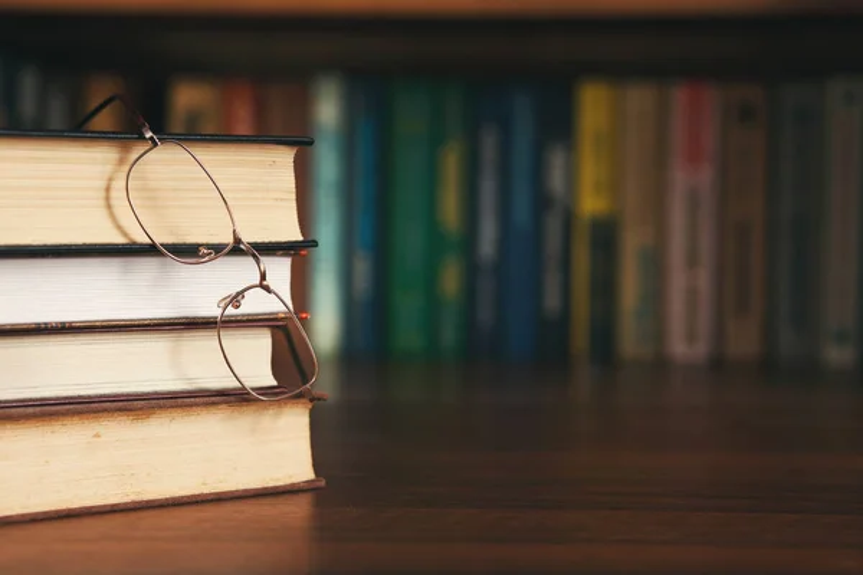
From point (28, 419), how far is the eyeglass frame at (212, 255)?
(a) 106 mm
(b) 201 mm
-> a
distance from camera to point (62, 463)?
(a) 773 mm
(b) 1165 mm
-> a
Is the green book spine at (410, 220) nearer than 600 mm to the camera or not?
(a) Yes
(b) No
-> b
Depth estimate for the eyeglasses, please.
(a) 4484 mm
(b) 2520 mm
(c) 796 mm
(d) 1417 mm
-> c
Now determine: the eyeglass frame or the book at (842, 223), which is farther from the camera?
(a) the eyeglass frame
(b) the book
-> b
